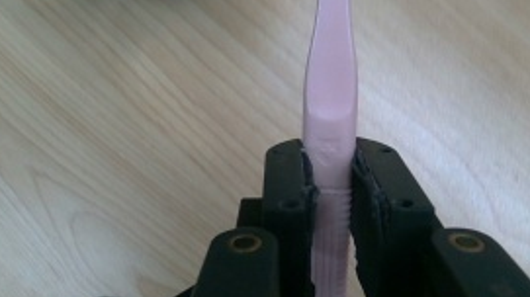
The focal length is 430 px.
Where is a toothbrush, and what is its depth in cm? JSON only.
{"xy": [329, 100], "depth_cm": 9.2}
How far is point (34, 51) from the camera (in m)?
0.21
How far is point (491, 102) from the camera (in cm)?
18.5
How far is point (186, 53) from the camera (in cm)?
20.0
